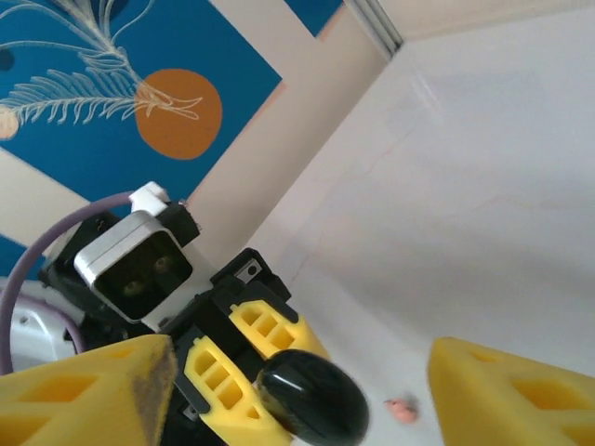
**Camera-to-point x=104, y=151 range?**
around 0.633 m

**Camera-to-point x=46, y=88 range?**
around 0.575 m

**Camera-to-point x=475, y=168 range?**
around 0.430 m

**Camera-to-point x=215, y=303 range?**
around 0.206 m

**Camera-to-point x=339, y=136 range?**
around 0.713 m

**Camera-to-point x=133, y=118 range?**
around 0.638 m

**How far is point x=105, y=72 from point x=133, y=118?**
around 0.081 m

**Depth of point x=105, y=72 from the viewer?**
around 0.602 m

